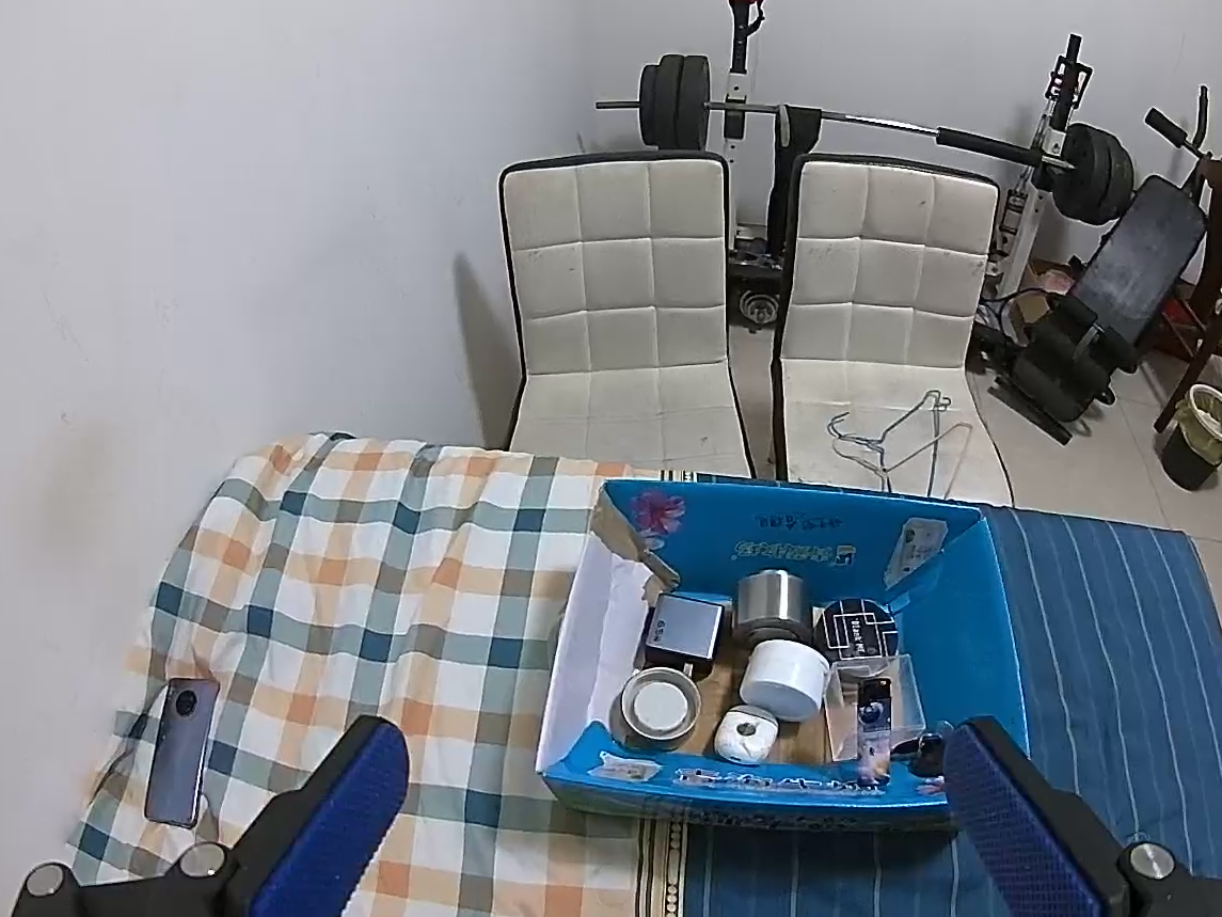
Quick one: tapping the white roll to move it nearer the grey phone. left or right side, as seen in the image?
Right.
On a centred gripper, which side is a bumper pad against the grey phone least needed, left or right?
Right.
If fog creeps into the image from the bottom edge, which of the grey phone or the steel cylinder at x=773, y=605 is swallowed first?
The grey phone.
